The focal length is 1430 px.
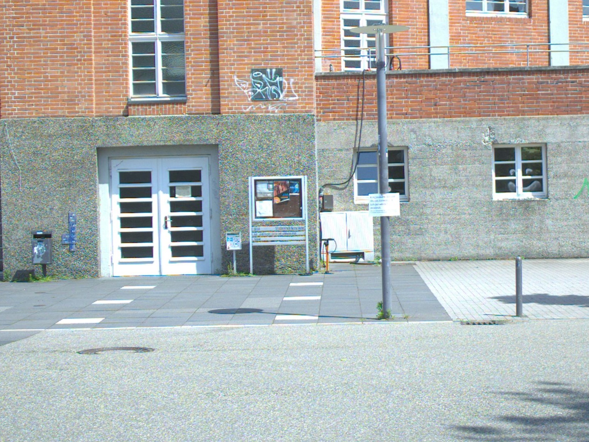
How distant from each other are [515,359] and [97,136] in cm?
1584

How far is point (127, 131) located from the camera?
27574mm

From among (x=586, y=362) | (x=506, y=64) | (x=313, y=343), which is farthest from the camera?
(x=506, y=64)

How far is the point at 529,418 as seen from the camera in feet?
31.8

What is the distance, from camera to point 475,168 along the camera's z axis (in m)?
30.2

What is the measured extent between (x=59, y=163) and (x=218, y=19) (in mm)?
4128

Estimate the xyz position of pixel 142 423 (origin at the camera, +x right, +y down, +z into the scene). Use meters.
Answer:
(-1.01, 1.34, 9.51)

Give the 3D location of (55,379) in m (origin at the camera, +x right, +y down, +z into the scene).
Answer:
(-2.01, 1.33, 12.06)

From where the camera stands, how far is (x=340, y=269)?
2739 centimetres

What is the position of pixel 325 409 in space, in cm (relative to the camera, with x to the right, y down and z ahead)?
(22, 132, 1003)

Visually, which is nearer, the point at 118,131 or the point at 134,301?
the point at 134,301

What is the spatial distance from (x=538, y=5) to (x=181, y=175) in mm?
10731

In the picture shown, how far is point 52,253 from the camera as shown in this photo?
27.1 metres

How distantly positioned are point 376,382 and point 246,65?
16.6 meters

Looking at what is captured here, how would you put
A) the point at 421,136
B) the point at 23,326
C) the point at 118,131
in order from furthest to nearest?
the point at 421,136
the point at 118,131
the point at 23,326

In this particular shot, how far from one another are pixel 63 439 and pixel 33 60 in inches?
774

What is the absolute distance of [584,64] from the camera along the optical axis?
33941 millimetres

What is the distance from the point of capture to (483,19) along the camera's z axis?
1298 inches

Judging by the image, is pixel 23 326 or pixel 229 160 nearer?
pixel 23 326

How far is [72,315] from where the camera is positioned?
66.7ft

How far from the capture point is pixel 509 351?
14157 millimetres

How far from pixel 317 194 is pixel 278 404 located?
54.4 feet
